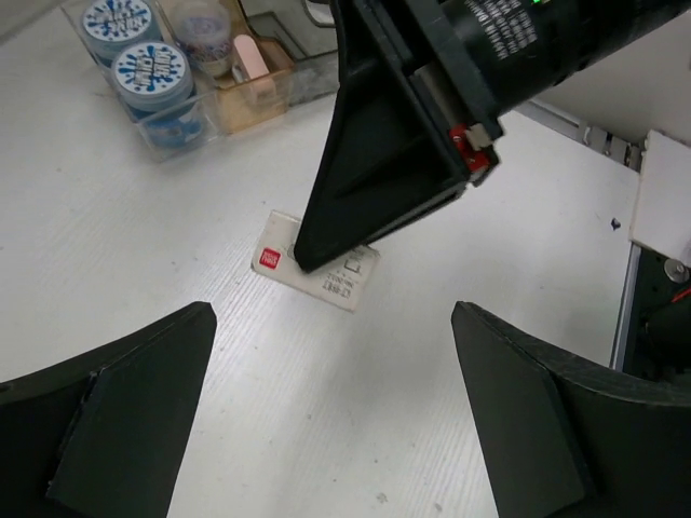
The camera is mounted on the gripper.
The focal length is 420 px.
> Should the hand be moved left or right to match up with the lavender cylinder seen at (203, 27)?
Left.
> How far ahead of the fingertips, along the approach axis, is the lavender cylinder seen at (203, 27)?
369 millimeters.
